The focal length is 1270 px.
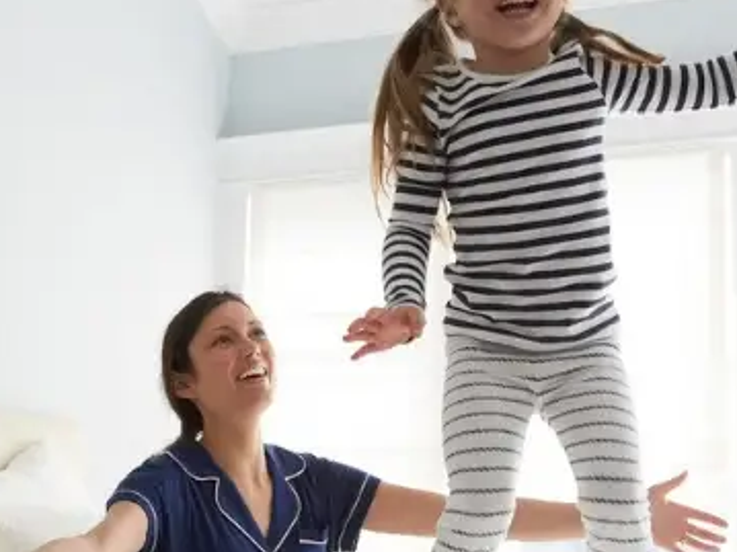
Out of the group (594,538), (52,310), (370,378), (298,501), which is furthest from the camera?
(370,378)

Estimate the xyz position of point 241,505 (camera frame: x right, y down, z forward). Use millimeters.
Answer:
(-201, 364, 1995)

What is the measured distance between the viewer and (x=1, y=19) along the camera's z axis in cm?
293

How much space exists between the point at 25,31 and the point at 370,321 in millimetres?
1737

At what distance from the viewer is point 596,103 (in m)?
1.71

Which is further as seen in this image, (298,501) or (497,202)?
(298,501)

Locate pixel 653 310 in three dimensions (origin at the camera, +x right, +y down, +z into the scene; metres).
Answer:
(0.75, 0.09, 3.32)

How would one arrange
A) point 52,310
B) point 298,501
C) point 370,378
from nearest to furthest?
point 298,501 → point 52,310 → point 370,378

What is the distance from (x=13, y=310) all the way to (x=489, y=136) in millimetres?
1545

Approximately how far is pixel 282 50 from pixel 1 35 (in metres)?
1.10

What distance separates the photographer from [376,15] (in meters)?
3.67

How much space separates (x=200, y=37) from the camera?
3.77 meters

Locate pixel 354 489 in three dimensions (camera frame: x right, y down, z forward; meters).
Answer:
(-0.02, 0.37, 2.18)

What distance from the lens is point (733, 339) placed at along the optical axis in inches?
127

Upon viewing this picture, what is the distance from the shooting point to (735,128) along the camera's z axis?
3.28 meters

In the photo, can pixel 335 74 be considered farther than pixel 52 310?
Yes

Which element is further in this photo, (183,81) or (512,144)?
(183,81)

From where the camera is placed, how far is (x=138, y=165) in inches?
135

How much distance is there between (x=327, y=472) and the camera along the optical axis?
2184mm

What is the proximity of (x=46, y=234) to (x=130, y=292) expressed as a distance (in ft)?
1.27

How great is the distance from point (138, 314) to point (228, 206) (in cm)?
58

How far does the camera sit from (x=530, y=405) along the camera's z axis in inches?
66.3

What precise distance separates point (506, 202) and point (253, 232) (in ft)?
7.25
